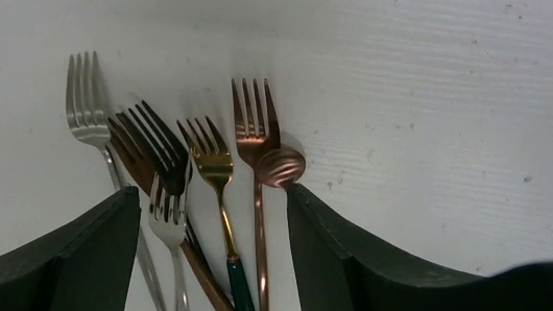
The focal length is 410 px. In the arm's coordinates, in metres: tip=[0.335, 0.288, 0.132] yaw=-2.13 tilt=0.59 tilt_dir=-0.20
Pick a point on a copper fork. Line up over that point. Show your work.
Copper fork: pixel (261, 138)
Going straight down, the gripper lands at: (259, 120)
Error right in the picture ≈ 0.001 m
Error up in the picture ≈ -0.011 m
Picture right, in the arm's axes = (cos(yaw), sin(yaw)) = (cos(-2.13), sin(-2.13)) = (-0.531, -0.848)
Picture up, in the arm's axes = (-sin(yaw), cos(yaw)) = (0.848, -0.531)
Move = error right × picture right + error up × picture up = 0.001 × (-0.531, -0.848) + (-0.011) × (0.848, -0.531) = (-0.010, 0.005) m
New position = tip + move = (0.335, 0.288) + (-0.010, 0.005) = (0.325, 0.293) m
Distance to move = √((-0.010)² + 0.005²) = 0.011 m
Lined up before the move (within 0.02 m)? 0.011 < 0.02, so yes
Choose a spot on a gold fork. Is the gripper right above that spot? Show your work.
Gold fork: pixel (210, 152)
Going straight down, the gripper lands at: (259, 120)
Error right in the picture ≈ -0.031 m
Error up in the picture ≈ -0.023 m
Picture right, in the arm's axes = (cos(yaw), sin(yaw)) = (cos(-2.13), sin(-2.13)) = (-0.531, -0.848)
Picture up, in the arm's axes = (-sin(yaw), cos(yaw)) = (0.848, -0.531)
Move = error right × picture right + error up × picture up = -0.031 × (-0.531, -0.848) + (-0.023) × (0.848, -0.531) = (-0.003, 0.039) m
New position = tip + move = (0.335, 0.288) + (-0.003, 0.039) = (0.332, 0.327) m
Distance to move = √((-0.003)² + 0.039²) = 0.039 m
Lined up (within 0.02 m)? 0.039 ≥ 0.02, so no
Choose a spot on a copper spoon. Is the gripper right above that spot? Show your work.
Copper spoon: pixel (280, 168)
Going straight down, the gripper lands at: (259, 120)
Error right in the picture ≈ 0.013 m
Error up in the picture ≈ -0.027 m
Picture right, in the arm's axes = (cos(yaw), sin(yaw)) = (cos(-2.13), sin(-2.13)) = (-0.531, -0.848)
Picture up, in the arm's axes = (-sin(yaw), cos(yaw)) = (0.848, -0.531)
Move = error right × picture right + error up × picture up = 0.013 × (-0.531, -0.848) + (-0.027) × (0.848, -0.531) = (-0.030, 0.003) m
New position = tip + move = (0.335, 0.288) + (-0.030, 0.003) = (0.305, 0.291) m
Distance to move = √((-0.030)² + 0.003²) = 0.030 m
Lined up (within 0.02 m)? 0.030 ≥ 0.02, so no
